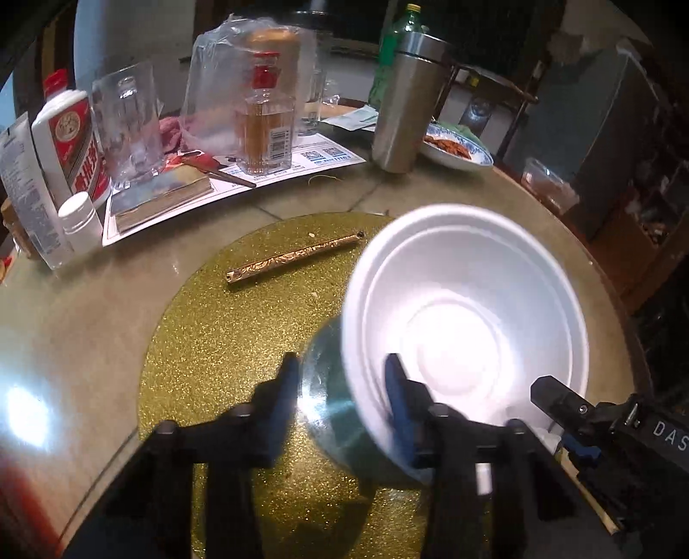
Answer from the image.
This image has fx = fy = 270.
The distance from the camera to the white bowl located at (465, 318) is 16.1 centimetres.
Between the blue-and-white dish located at (457, 148) and the ornate gold stick located at (293, 258), the distance is 37.3 centimetres.
In this photo, of the steel flask located at (405, 103) and the book located at (164, 198), the one closer to the camera is the book.
The gold glitter mat located at (224, 340) lies at a distance from the point at (146, 159) of about 22.6 centimetres.
